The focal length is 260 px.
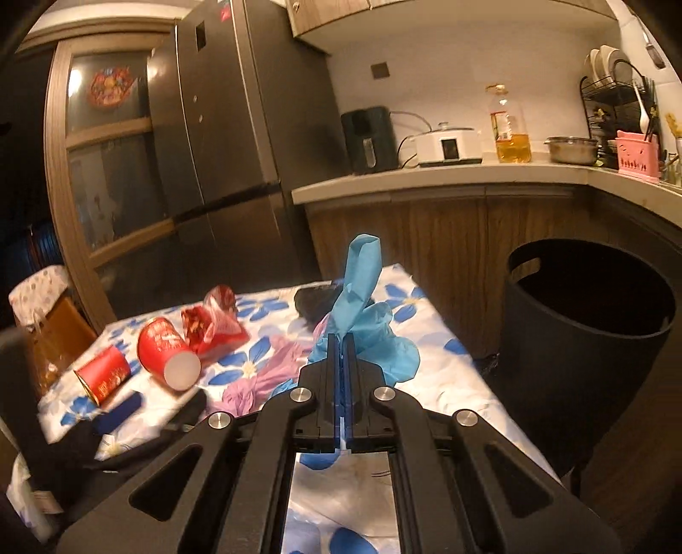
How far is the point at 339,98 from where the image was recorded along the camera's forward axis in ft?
3.817

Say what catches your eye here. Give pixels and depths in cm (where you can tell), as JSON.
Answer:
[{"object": "bag", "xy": [43, 324]}, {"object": "black trash bin", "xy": [588, 337]}, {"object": "fridge", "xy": [239, 141], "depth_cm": 75.1}, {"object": "blue glove", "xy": [362, 315], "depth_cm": 13.0}, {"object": "kitchen counter", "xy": [448, 179], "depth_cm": 66.3}]

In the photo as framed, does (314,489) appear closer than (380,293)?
Yes

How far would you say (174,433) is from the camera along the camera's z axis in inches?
3.95

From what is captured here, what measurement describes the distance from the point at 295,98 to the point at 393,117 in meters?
0.504

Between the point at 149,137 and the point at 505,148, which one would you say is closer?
the point at 505,148

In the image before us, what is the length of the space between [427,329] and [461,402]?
0.121m

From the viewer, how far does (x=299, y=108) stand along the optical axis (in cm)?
90.3

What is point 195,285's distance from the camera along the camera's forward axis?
124.8cm

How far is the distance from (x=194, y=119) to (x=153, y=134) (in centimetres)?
52.0

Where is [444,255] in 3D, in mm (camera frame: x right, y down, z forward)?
(328, -73, 777)

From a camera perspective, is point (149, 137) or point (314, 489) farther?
point (149, 137)

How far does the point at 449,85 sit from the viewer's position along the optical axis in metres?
0.917

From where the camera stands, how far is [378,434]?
66mm

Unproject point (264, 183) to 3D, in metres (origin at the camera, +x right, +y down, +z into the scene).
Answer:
(-0.240, -0.310, 0.789)

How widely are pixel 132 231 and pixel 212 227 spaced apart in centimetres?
51.1

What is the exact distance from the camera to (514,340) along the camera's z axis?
0.673 feet

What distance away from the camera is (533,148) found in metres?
0.860
